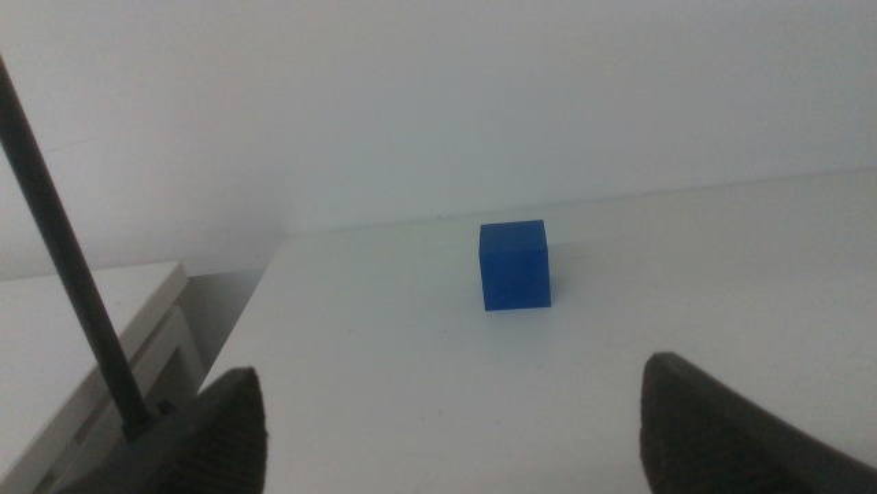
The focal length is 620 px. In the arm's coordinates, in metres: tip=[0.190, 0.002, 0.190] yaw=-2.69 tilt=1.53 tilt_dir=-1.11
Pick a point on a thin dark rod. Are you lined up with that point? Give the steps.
Thin dark rod: at (17, 135)
Spot straight below the gripper: below the image
Offset right in the image ≈ -0.264 m
Offset up in the image ≈ 0.286 m
Image right, in the arm's axes = (cos(yaw), sin(yaw)) = (cos(-2.69), sin(-2.69)) = (-0.900, -0.436)
Image up, in the arm's axes = (-sin(yaw), cos(yaw)) = (0.436, -0.900)
Move = offset right × image right + offset up × image up = -0.264 × (-0.900, -0.436) + 0.286 × (0.436, -0.900) = (0.362, -0.142) m
Goal = tip + move = (0.190, 0.002) + (0.362, -0.142) = (0.552, -0.140) m
Length of the move = √(0.362² + (-0.142)²) = 0.389 m
Lined up (within 0.02 m)? 0.389 ≥ 0.02, so no
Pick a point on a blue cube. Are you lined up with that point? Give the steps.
Blue cube: at (513, 249)
Spot straight below the gripper: below the image
Offset right in the image ≈ 0.035 m
Offset up in the image ≈ 0.312 m
Image right, in the arm's axes = (cos(yaw), sin(yaw)) = (cos(-2.69), sin(-2.69)) = (-0.900, -0.436)
Image up, in the arm's axes = (-sin(yaw), cos(yaw)) = (0.436, -0.900)
Move = offset right × image right + offset up × image up = 0.035 × (-0.900, -0.436) + 0.312 × (0.436, -0.900) = (0.105, -0.296) m
Goal = tip + move = (0.190, 0.002) + (0.105, -0.296) = (0.295, -0.294) m
Length of the move = √(0.105² + (-0.296)²) = 0.314 m
Lined up (within 0.02 m)? 0.314 ≥ 0.02, so no
